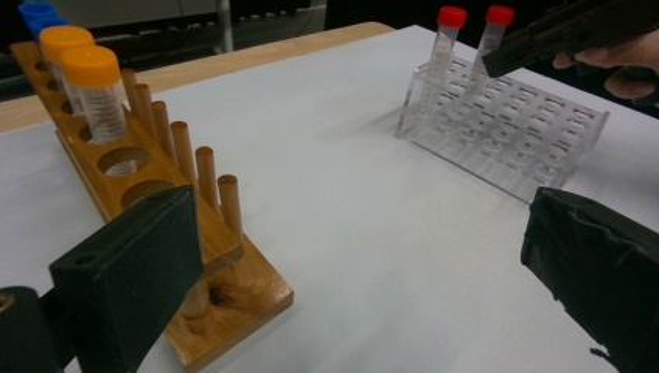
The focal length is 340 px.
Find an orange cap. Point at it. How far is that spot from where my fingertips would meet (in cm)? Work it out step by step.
Where the fingertips would meet: at (358, 209), depth: about 11.4 cm
Orange cap: at (90, 64), depth: about 14.5 cm
Forward = object depth - fingertip depth = 14.5 - 11.4 = 3.1 cm
Right of the fingertips: about -11.3 cm
Down from the fingertips: about -6.0 cm
Total distance = sqrt(forward^2 + right^2 + down^2) = sqrt(3.1^2 + (-11.3)^2 + (-6.0)^2) = 13.2 cm
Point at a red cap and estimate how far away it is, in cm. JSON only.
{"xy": [451, 17], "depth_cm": 27.0}
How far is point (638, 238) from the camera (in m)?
0.062
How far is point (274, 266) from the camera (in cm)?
22.6
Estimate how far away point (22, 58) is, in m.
0.221
